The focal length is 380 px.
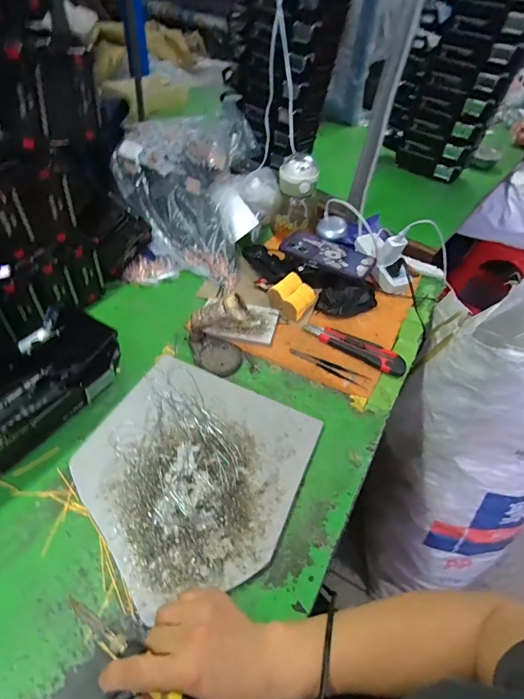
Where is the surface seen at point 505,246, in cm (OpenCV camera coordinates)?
(97.2, -41.3, 151.8)

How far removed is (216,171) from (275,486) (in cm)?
64.9

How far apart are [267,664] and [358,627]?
93 millimetres

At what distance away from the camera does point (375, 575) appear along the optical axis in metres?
0.995

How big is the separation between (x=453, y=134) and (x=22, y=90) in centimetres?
110.1

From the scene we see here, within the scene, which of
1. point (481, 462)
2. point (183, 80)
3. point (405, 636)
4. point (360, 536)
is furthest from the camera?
point (183, 80)

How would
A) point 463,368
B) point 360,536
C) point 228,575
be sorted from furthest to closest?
point 360,536 → point 463,368 → point 228,575

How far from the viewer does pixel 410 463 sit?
0.764 m

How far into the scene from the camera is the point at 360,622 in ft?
1.143

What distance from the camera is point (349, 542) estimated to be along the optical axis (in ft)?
3.408

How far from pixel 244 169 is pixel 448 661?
3.615 feet

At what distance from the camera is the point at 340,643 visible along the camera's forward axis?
1.098 feet

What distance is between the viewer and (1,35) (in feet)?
1.253

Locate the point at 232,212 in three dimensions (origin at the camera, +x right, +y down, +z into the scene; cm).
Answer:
(-5.9, -27.2, 75.2)

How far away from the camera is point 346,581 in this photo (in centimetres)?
101.6

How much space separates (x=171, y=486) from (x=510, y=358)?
0.480 metres

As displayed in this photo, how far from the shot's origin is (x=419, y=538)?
83.0 centimetres

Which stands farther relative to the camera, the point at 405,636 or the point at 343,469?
the point at 343,469

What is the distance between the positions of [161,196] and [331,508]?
1.961ft

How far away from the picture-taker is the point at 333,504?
1.460 ft

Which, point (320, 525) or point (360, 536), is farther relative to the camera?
point (360, 536)

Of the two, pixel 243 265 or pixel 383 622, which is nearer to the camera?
pixel 383 622

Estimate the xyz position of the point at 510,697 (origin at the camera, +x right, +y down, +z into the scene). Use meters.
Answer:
(0.143, 0.200, 0.219)
